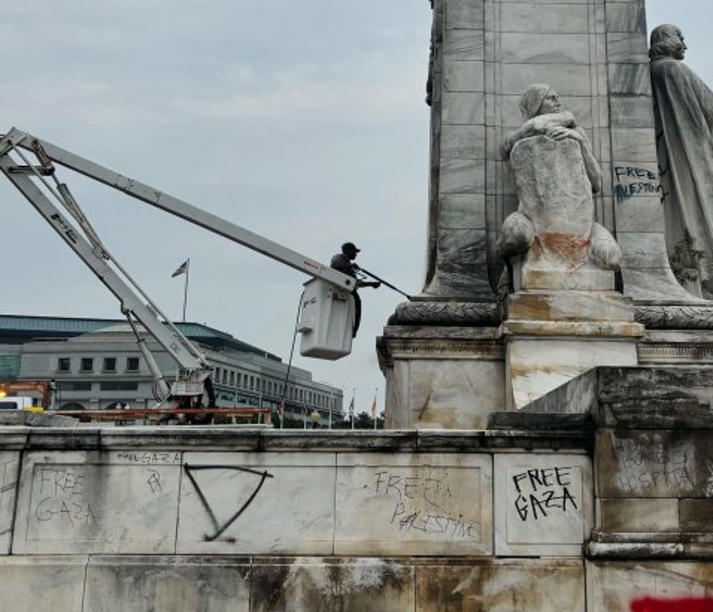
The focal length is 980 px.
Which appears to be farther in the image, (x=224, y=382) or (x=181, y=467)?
(x=224, y=382)

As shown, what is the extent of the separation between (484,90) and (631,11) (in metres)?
2.24

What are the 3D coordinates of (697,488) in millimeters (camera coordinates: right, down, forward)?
(2151, 1154, 6145)

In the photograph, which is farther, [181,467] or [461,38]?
[461,38]

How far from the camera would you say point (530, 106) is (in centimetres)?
1132

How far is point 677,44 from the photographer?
43.3ft

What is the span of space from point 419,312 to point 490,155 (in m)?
2.31

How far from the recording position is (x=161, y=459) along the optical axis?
22.5 feet

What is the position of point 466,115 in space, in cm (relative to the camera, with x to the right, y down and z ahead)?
(137, -238, 1215)

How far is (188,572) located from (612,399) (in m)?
2.98

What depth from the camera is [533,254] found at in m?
10.6

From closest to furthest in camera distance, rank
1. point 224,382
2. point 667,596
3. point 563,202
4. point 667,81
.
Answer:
point 667,596 < point 563,202 < point 667,81 < point 224,382

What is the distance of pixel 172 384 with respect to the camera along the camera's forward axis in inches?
739

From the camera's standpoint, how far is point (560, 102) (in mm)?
12098

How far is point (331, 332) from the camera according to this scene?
44.7 ft

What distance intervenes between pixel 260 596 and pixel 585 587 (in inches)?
82.6

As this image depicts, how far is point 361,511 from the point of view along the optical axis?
21.9 ft

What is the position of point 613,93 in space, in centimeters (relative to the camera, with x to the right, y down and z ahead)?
(327, -270, 1216)

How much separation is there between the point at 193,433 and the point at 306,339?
663 centimetres

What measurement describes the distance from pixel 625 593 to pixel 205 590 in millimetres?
2679

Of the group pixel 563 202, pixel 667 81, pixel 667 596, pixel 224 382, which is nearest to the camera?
pixel 667 596

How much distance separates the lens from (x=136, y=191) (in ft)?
50.1

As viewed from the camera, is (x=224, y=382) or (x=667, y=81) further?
(x=224, y=382)
